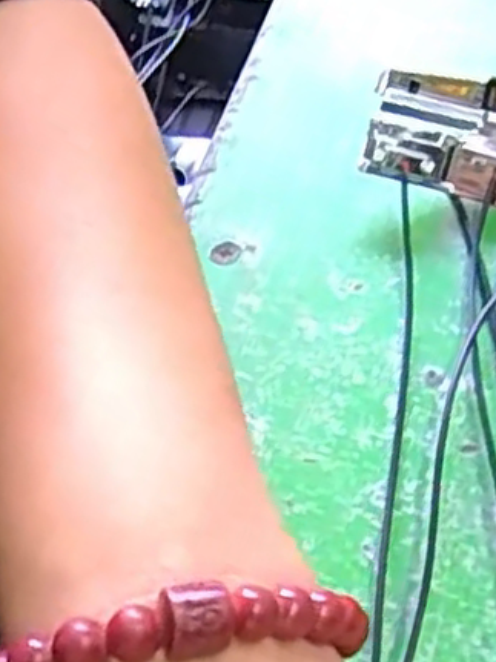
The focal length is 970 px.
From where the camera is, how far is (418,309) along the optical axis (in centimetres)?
27.5

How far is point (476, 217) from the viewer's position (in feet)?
0.96

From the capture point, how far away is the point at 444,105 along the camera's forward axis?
297 millimetres

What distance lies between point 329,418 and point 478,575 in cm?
5.7

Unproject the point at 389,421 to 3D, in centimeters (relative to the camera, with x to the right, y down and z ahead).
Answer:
(3.7, 2.4, 25.3)

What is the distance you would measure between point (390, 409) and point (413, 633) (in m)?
0.06

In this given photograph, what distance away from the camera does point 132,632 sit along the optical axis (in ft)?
0.45

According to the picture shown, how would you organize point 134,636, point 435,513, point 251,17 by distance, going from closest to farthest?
point 134,636 → point 435,513 → point 251,17

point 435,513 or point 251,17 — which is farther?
point 251,17

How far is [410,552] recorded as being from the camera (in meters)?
0.23

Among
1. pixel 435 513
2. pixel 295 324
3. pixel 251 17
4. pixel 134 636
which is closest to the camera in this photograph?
pixel 134 636

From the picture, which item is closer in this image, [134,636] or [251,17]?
[134,636]

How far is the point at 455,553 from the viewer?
22.8 centimetres

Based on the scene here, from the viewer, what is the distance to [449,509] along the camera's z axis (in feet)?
0.77

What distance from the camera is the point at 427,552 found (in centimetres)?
22.9

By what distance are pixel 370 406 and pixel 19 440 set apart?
113 mm

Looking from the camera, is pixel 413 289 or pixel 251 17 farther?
pixel 251 17

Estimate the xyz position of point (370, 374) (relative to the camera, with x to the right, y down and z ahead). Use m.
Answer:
(0.034, 0.012, 0.263)

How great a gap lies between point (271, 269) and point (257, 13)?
313 mm

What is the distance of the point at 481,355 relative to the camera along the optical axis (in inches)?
10.20

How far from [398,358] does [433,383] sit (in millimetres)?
13

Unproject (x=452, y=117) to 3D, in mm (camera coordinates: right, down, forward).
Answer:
(64, -67, 299)

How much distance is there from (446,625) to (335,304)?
0.10m
